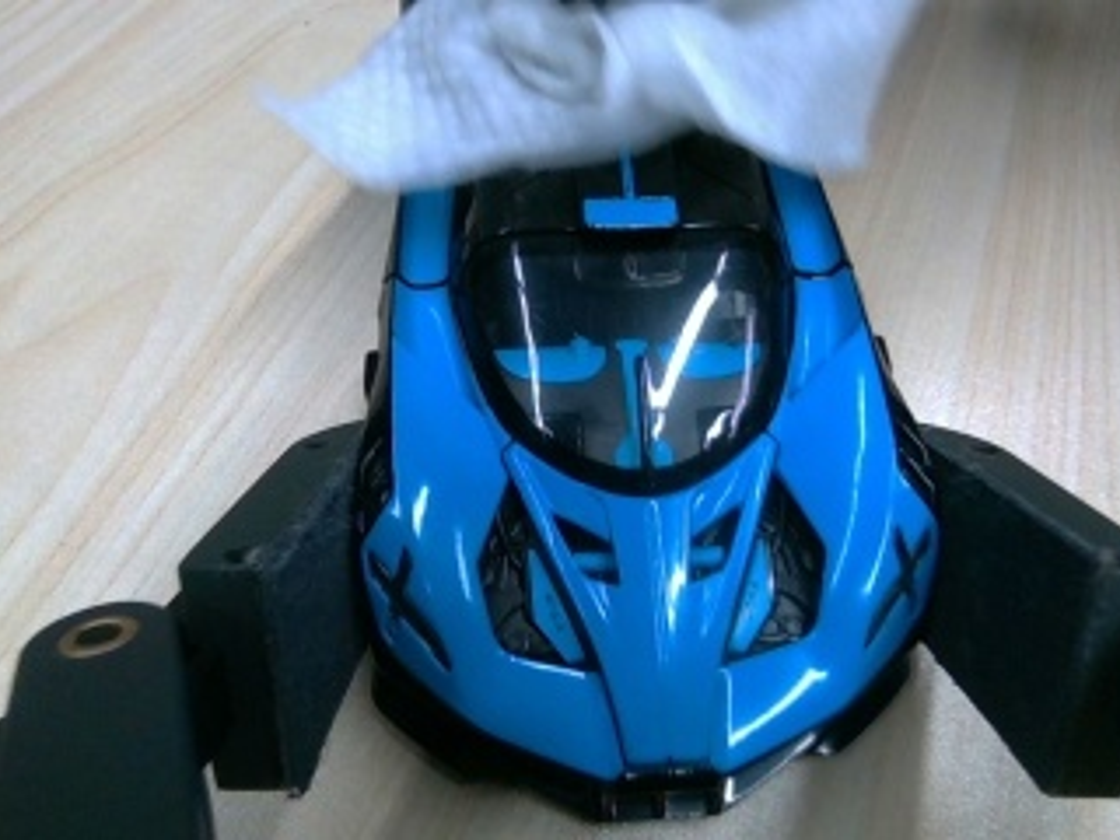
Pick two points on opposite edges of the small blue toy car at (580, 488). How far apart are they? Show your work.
True span ≈ 5.9 cm
Edges: (358, 515), (921, 449)
Span in pixels = √((921 - 358)² + (515 - 449)²) = 567 px
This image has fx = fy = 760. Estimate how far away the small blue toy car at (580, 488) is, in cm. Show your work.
Depth = focal length × true span / span in pixels = 760 × 5.9 / 567 = 7.9 cm
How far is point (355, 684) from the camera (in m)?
0.089
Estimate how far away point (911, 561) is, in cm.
7.6
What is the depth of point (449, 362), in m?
0.081
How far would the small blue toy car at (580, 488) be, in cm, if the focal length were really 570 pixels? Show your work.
Depth = focal length × true span / span in pixels = 570 × 5.9 / 567 = 5.9 cm
